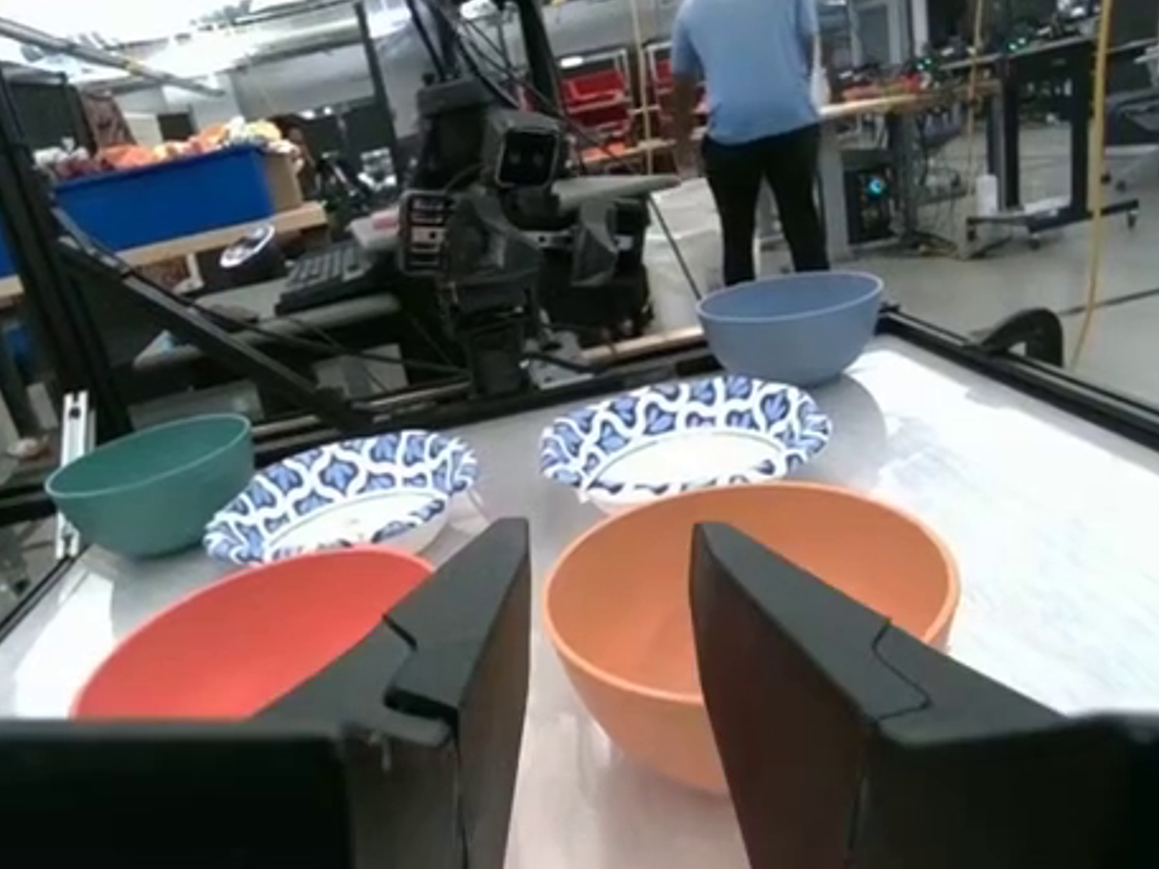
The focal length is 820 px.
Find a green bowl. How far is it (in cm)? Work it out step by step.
Pixel: (143, 491)
Edge pixels: (70, 520), (253, 459)
Span in pixels = √((253 − 70)² + (520 − 459)²) = 193 px
Actual span ≈ 13.7 cm
Distance from the camera = focal length × actual span ÷ span in pixels = 820 × 13.7 ÷ 193 = 58.2 cm
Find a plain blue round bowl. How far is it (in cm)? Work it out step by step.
Pixel: (786, 323)
Edge pixels: (705, 330), (873, 330)
Span in pixels = 873 − 705 = 168 px
Actual span ≈ 13.2 cm
Distance from the camera = focal length × actual span ÷ span in pixels = 820 × 13.2 ÷ 168 = 64.4 cm
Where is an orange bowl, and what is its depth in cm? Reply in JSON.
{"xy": [616, 618], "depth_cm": 35.7}
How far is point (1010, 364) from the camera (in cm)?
62.6
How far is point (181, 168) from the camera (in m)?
1.941
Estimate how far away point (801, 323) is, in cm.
64.5
